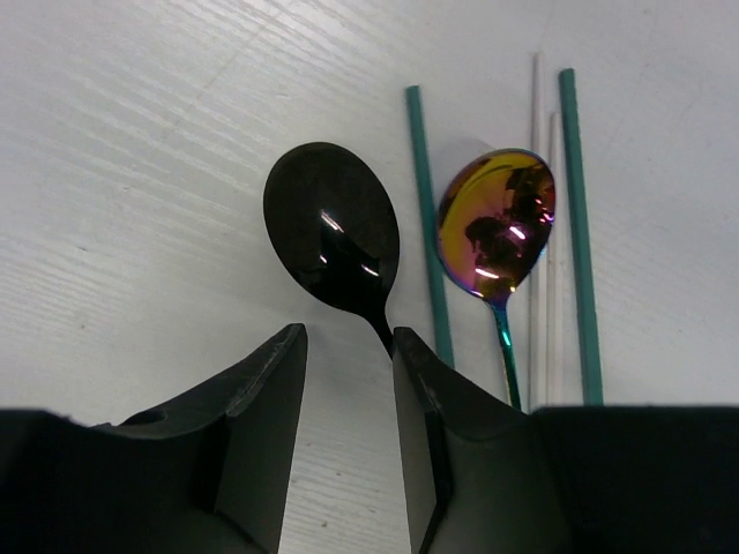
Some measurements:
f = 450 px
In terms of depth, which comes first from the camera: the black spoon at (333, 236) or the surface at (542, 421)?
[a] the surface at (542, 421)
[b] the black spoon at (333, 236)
[a] the surface at (542, 421)
